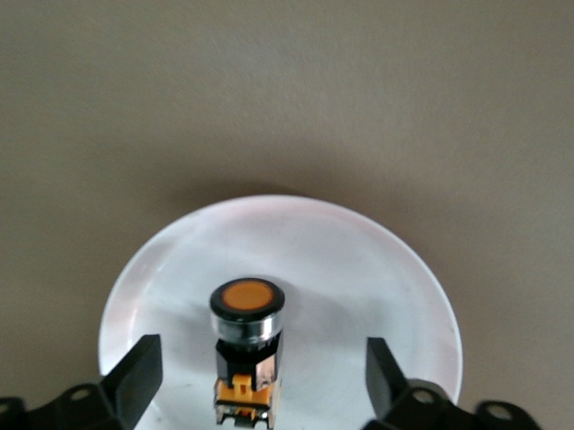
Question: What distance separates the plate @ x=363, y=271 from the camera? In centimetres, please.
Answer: Approx. 17.8 cm

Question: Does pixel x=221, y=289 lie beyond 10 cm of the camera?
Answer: Yes

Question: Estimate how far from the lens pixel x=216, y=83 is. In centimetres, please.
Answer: Approx. 17.3 cm

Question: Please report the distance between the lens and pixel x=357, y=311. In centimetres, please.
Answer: Approx. 18.5 cm

